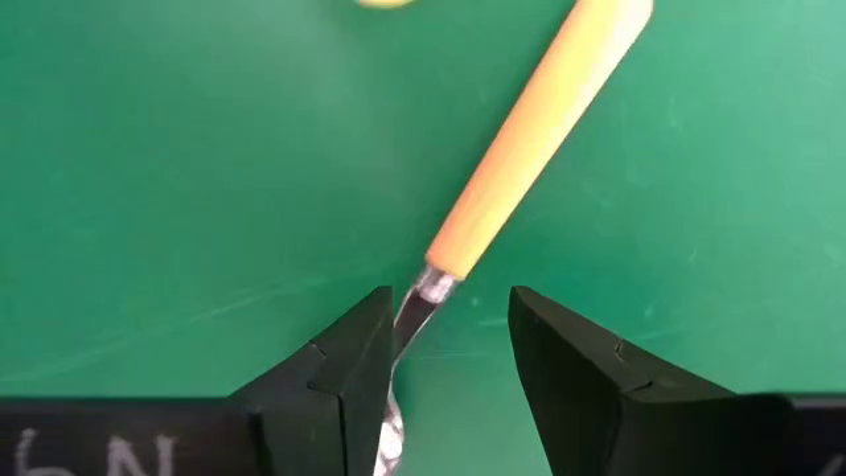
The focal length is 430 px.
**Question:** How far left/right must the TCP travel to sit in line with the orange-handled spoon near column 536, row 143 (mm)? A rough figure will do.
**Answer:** right: 20 mm

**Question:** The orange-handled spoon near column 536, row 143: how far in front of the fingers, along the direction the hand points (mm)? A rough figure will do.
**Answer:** roughly 21 mm

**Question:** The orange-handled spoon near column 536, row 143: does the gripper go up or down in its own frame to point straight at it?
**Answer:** up

